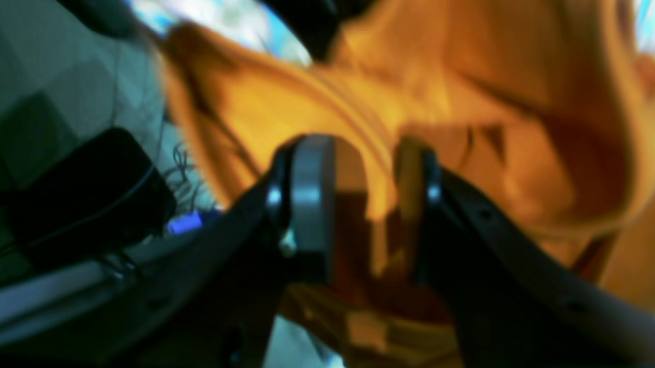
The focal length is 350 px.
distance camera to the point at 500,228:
0.074 meters.
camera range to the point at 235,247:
0.074 meters.
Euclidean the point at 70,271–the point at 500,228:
0.183 meters.
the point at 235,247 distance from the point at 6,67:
1.283 meters.
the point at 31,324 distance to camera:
0.147 meters.
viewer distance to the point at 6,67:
1.001 meters.
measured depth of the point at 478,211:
0.080 meters.
